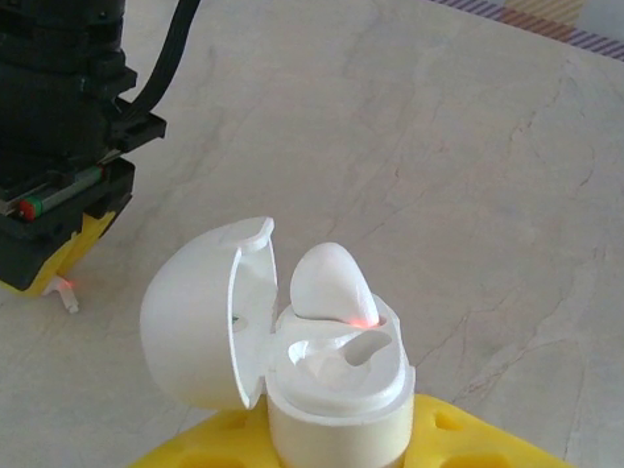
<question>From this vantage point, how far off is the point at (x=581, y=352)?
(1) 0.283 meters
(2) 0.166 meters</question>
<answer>1</answer>
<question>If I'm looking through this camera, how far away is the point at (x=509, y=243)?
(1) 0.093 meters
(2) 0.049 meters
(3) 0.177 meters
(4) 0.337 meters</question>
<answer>4</answer>
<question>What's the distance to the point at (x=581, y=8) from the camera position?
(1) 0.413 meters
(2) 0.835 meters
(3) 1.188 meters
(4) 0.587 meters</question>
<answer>4</answer>
